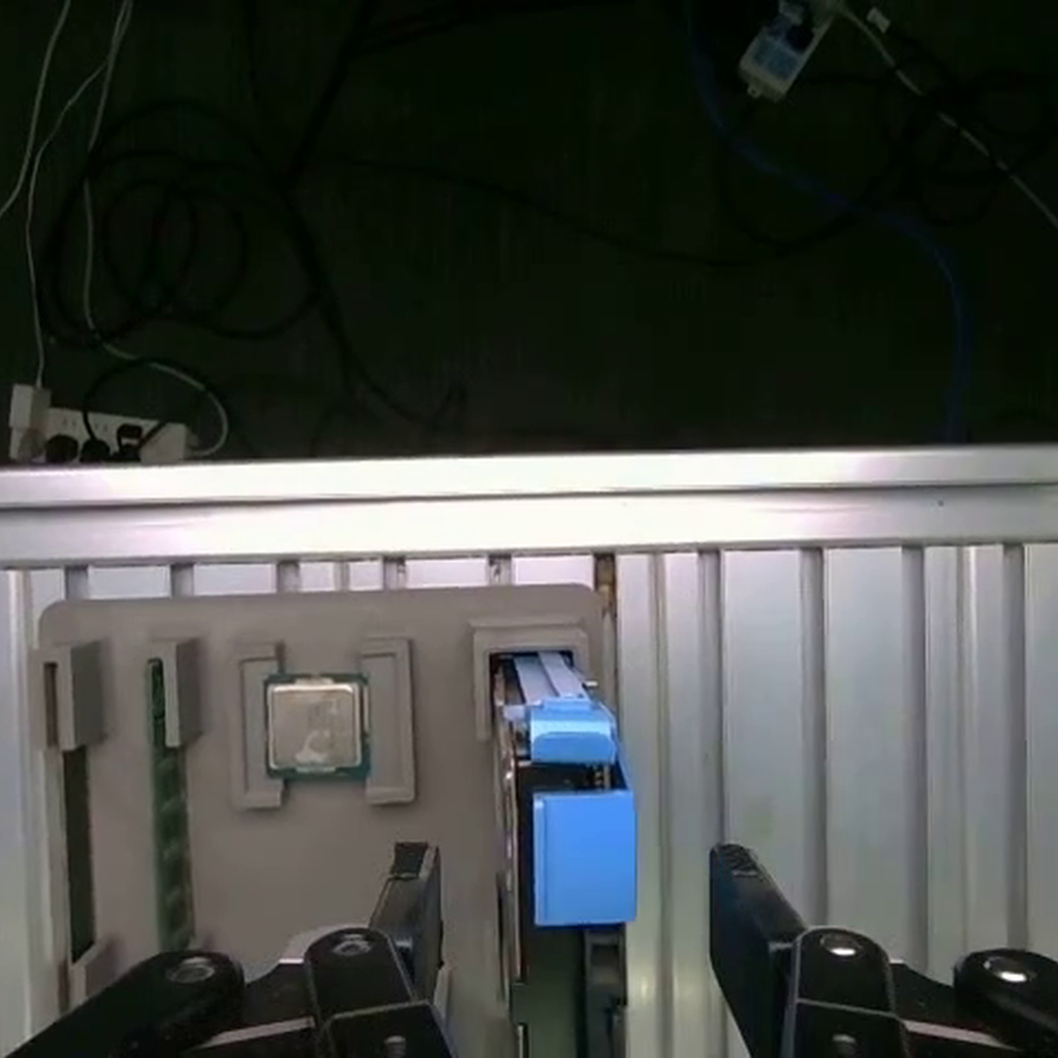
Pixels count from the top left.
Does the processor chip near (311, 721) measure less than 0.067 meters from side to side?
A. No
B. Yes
B.
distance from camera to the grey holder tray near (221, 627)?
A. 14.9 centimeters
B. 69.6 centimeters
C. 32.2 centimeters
C.
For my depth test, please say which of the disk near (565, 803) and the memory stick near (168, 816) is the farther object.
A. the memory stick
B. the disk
A.
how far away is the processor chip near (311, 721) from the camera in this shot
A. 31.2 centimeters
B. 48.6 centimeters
A.
